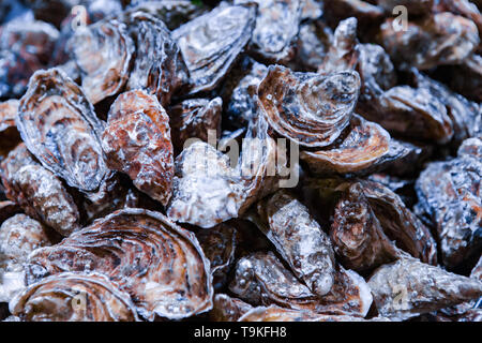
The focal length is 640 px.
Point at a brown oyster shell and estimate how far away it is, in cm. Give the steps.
Position in the image: (136, 263)
Endpoints: (38, 250), (211, 282)
Span in the image = √((211 - 38)² + (282 - 250)²) = 176 px
Actual span ≈ 9.5 cm
Depth = focal length × actual span / span in the image = 640 × 9.5 / 176 = 34.5 cm
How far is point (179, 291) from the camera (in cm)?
32.9
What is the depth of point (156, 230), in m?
0.344
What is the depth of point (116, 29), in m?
0.432
